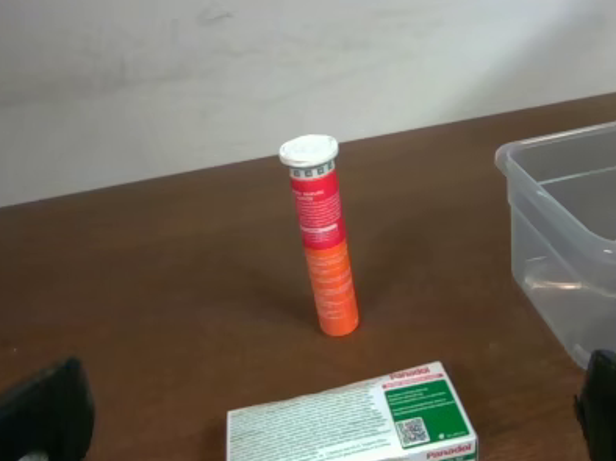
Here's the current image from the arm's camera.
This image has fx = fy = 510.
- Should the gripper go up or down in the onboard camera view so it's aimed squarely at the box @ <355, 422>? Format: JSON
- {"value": "down"}
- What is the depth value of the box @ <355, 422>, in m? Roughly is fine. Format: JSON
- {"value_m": 0.25}
